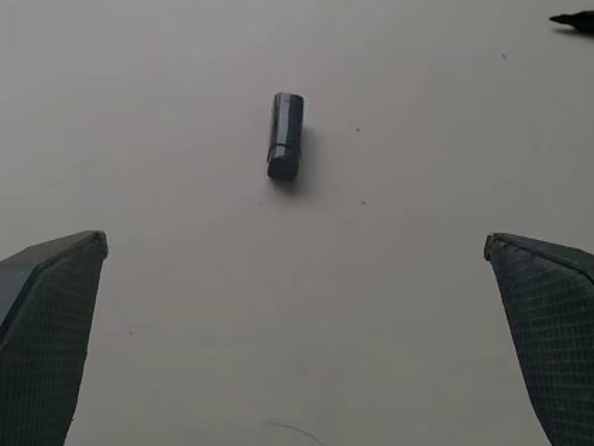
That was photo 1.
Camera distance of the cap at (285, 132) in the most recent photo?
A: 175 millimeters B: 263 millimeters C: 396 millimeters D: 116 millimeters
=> A: 175 millimeters
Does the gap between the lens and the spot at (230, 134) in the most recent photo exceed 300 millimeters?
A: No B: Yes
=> A: No
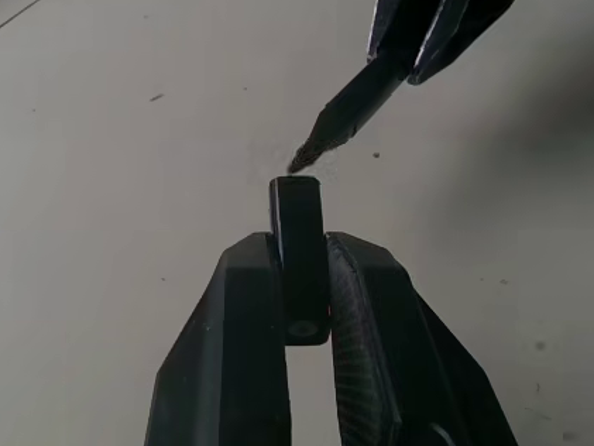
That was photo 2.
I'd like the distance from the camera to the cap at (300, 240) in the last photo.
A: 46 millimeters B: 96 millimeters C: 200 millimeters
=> B: 96 millimeters
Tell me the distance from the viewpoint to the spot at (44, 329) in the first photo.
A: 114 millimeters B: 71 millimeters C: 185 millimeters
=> B: 71 millimeters
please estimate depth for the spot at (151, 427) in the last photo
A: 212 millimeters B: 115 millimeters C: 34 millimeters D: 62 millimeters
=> D: 62 millimeters
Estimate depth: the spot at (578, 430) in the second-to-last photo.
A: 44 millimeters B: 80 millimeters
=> B: 80 millimeters
